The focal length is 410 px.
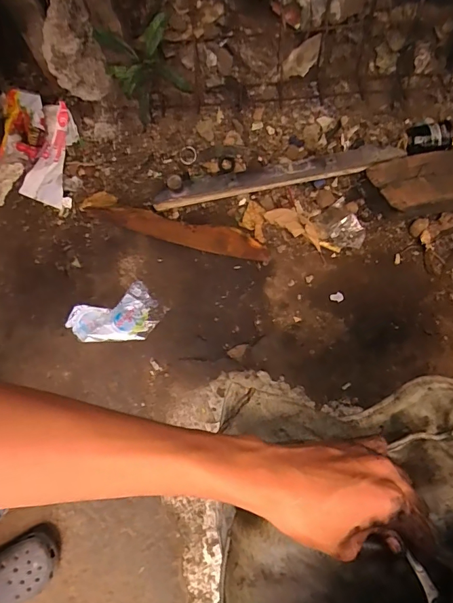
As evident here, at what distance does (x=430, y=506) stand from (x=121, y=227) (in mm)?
811

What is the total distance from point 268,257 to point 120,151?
1.425 feet

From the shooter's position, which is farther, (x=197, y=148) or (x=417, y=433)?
(x=197, y=148)

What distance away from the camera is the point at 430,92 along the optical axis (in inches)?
35.63

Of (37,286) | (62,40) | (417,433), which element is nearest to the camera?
(417,433)

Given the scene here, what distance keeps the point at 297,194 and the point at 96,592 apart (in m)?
0.918

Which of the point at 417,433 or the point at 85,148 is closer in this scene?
the point at 417,433

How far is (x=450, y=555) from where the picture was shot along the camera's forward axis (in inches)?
11.78

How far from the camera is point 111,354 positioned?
89.5 centimetres

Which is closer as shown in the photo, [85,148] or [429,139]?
[429,139]

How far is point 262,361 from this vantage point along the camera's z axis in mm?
876

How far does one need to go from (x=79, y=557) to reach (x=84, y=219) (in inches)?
28.40

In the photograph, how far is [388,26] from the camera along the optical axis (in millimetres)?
822

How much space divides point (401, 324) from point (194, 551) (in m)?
0.632

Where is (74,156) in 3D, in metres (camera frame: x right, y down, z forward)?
(-0.370, -0.353, 0.991)

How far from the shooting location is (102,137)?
0.979 m

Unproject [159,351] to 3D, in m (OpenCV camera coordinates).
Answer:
(-0.146, 0.110, 0.892)

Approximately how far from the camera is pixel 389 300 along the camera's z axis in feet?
2.986

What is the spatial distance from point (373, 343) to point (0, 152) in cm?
97.6

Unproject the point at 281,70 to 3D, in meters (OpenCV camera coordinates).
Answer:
(0.121, -0.506, 0.894)

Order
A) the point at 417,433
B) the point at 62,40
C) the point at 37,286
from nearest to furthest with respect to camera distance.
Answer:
the point at 417,433 < the point at 62,40 < the point at 37,286

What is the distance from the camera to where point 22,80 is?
1.039 m

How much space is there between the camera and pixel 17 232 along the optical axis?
0.988 m
